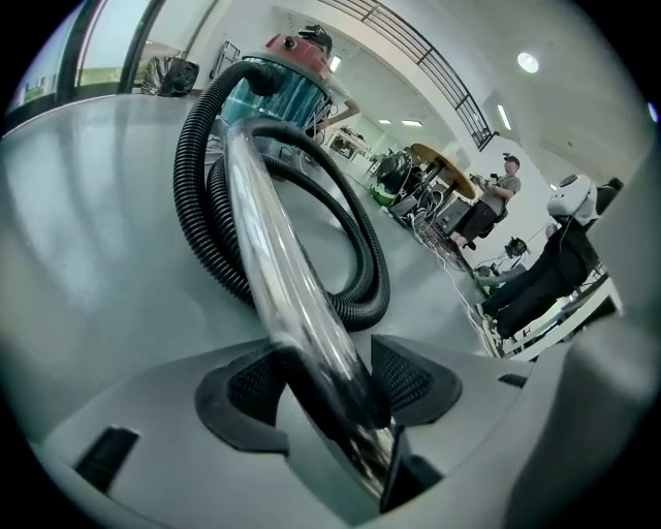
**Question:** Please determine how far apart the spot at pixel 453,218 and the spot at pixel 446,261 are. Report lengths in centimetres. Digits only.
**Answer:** 259.2

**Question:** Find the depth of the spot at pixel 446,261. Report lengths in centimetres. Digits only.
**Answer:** 132.6

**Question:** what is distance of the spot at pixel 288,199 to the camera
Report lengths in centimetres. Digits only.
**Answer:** 43.5

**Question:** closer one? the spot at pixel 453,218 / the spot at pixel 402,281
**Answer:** spot at pixel 402,281

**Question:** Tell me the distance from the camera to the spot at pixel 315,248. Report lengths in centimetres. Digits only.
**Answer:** 35.1

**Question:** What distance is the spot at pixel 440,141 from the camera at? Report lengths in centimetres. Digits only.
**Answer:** 368.9

